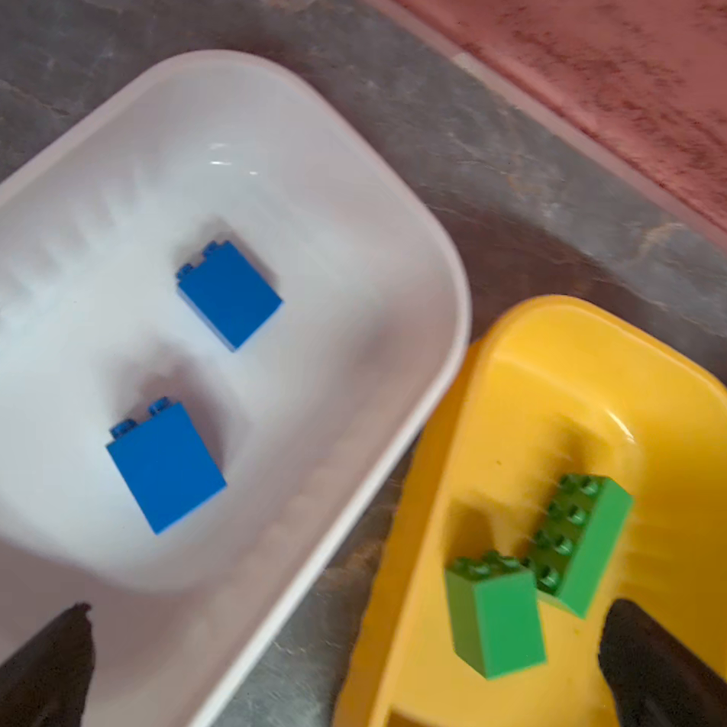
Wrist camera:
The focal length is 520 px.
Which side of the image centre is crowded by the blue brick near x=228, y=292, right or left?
left
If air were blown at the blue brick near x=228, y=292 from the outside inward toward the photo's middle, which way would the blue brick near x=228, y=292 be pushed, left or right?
right
